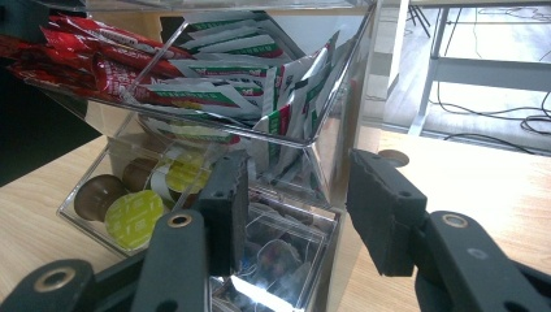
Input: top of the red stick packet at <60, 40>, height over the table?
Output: 24.1 cm.
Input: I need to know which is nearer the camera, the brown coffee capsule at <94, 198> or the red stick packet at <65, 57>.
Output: The red stick packet.
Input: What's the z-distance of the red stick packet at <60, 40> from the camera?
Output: 17.2 cm.
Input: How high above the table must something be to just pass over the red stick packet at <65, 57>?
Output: 23.0 cm.
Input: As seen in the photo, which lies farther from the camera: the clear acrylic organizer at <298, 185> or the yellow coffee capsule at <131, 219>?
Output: The yellow coffee capsule.
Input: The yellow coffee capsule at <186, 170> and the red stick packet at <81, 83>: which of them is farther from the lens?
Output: The yellow coffee capsule.
